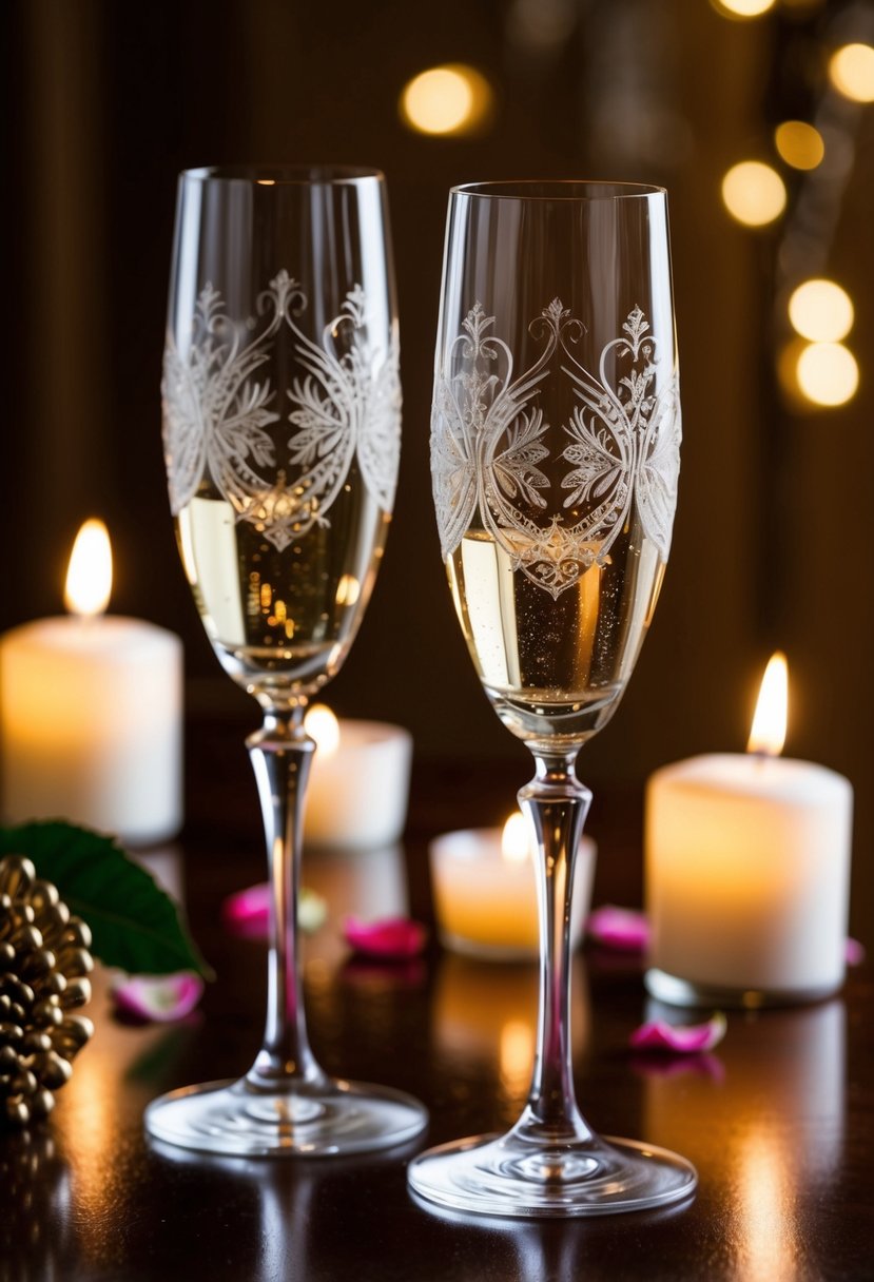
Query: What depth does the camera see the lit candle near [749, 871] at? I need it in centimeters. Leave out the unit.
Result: 84.5
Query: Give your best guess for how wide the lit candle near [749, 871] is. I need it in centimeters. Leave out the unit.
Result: 5.6
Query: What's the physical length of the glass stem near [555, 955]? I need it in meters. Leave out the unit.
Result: 0.085
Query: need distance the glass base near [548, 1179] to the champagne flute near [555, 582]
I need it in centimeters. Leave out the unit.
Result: 13.2
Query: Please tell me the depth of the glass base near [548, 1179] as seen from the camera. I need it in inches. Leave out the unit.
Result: 26.4
